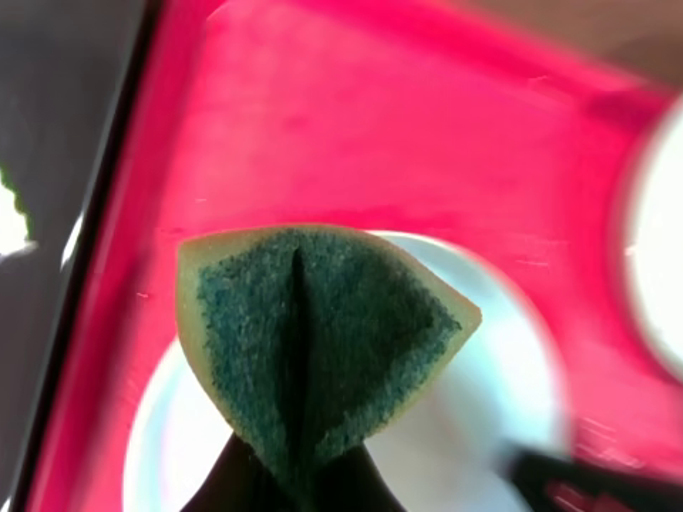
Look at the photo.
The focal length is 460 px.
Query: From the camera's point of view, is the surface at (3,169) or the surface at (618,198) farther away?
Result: the surface at (618,198)
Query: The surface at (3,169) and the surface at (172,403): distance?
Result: 11 centimetres
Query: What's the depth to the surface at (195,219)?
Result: 18 centimetres
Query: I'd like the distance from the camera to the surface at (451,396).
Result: 22 centimetres
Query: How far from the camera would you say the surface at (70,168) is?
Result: 17 centimetres
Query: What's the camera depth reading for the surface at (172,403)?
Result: 18 centimetres
